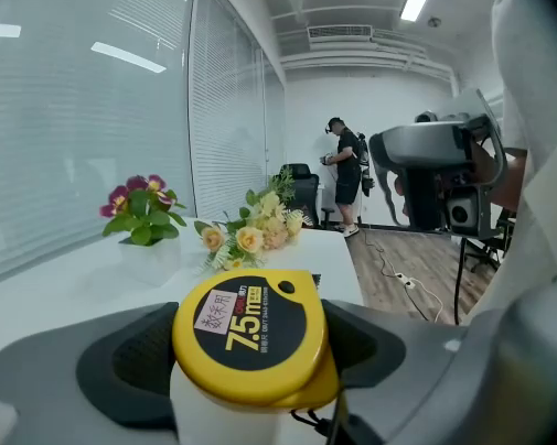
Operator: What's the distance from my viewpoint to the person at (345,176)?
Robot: Its depth is about 2058 millimetres.
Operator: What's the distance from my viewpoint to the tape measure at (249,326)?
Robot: Its depth is about 78 millimetres.
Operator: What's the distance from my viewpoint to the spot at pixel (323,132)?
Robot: Its depth is about 2423 millimetres.
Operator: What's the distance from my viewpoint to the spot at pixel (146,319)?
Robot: Its depth is about 61 millimetres.
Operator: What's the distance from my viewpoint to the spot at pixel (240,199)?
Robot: Its depth is about 1155 millimetres.
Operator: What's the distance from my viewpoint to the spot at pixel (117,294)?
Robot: Its depth is about 154 millimetres.
